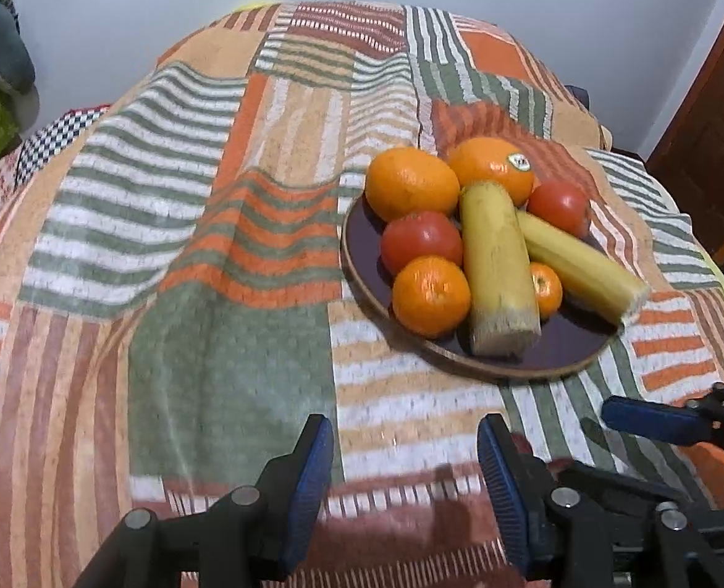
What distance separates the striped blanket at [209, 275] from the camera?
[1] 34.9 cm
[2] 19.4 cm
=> [2] 19.4 cm
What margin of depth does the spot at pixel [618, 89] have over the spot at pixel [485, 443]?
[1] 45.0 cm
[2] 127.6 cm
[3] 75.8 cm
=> [2] 127.6 cm
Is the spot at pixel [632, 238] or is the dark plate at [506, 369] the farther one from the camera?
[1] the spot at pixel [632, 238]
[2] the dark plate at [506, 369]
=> [1] the spot at pixel [632, 238]
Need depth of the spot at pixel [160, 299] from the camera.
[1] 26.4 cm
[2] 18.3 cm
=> [2] 18.3 cm
